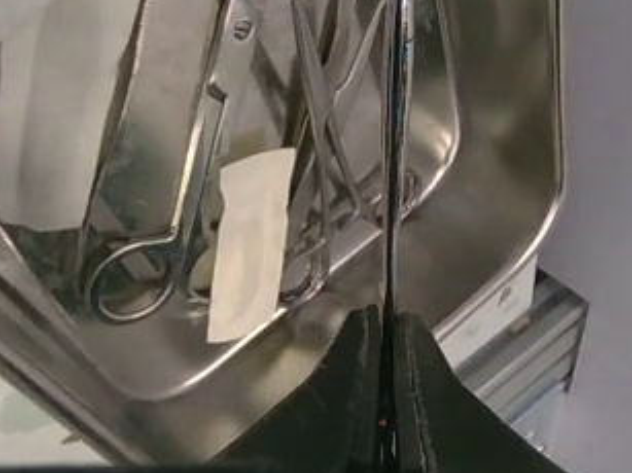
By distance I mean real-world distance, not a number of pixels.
### Measure how far the spot at (602, 212) and the spot at (359, 75) are from each other.
20.5cm

### Please determine how far apart the spot at (320, 112) and the steel tray at (523, 38) are.
6.3cm

### i need the depth for the steel tray at (523, 38)
22.9cm

### The spot at (383, 371) from the spot at (157, 140), distance?
11.7cm

